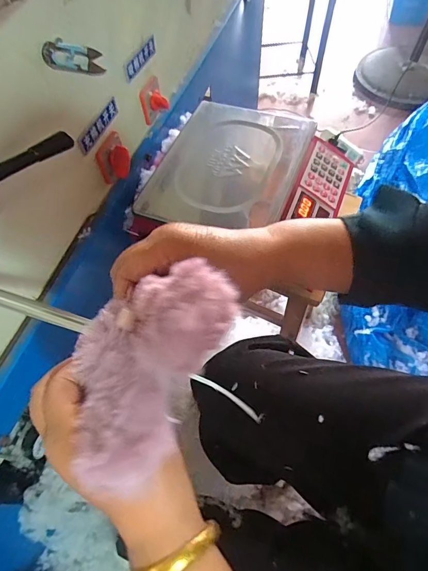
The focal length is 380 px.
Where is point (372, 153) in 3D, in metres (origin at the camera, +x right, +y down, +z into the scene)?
(0.578, -0.482, 1.385)

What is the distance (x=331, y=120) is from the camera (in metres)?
1.527

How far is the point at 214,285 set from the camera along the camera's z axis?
7.55 inches

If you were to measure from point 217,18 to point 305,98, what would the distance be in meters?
0.835

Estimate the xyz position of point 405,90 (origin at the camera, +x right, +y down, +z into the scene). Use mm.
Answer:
(754, -768, 1490)

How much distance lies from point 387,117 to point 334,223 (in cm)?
147.6

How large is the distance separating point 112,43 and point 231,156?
23.9cm

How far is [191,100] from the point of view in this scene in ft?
4.600

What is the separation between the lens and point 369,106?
1520mm

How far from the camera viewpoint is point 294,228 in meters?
0.288

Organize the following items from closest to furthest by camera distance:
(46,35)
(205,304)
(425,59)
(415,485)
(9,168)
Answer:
(205,304) → (415,485) → (9,168) → (46,35) → (425,59)

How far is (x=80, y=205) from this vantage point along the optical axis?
56.1 centimetres

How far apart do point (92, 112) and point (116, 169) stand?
8.8 cm

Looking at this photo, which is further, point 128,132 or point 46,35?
point 128,132

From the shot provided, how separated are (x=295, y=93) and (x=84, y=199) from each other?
1.310 meters

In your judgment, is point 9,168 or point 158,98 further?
point 158,98

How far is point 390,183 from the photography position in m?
1.078

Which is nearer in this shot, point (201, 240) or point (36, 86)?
point (201, 240)

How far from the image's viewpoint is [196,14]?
0.732 m

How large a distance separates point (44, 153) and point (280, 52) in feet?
5.276

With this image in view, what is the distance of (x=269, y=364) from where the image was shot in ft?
1.478

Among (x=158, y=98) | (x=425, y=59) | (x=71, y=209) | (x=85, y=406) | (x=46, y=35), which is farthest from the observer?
(x=425, y=59)

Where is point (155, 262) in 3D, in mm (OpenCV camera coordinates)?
(-40, -16, 261)
